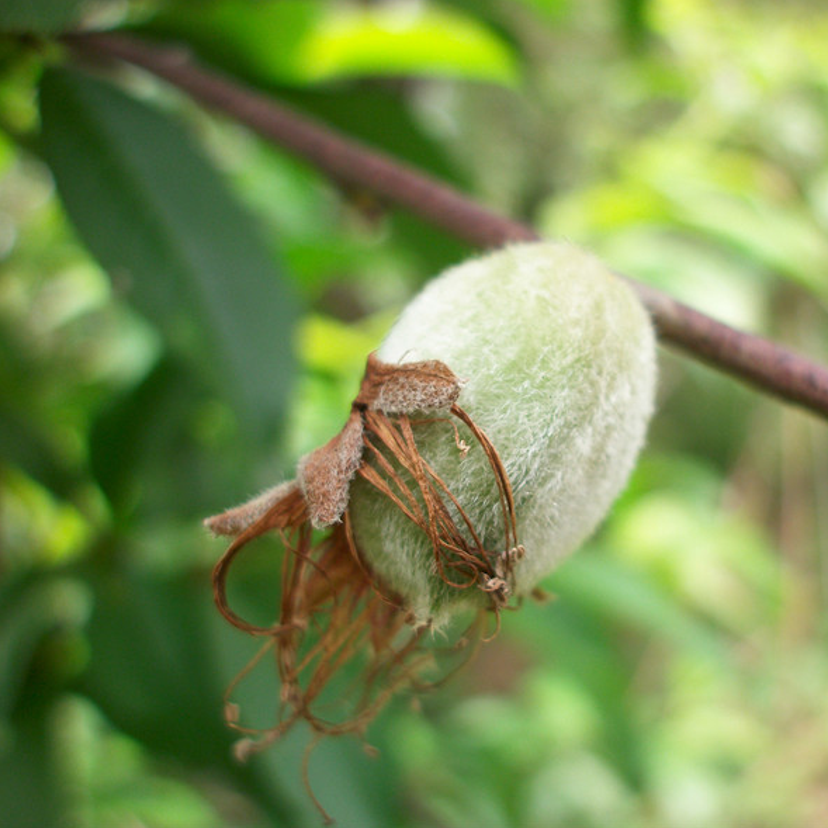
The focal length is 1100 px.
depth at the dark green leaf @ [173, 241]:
87 millimetres
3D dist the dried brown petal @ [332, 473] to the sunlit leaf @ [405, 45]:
69 millimetres
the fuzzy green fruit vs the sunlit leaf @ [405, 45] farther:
The sunlit leaf
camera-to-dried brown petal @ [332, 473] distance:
60 millimetres
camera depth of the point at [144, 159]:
87 millimetres
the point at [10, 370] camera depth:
115 millimetres
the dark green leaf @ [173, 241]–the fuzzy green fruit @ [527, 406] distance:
40 millimetres
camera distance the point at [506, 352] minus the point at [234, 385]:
-24 millimetres
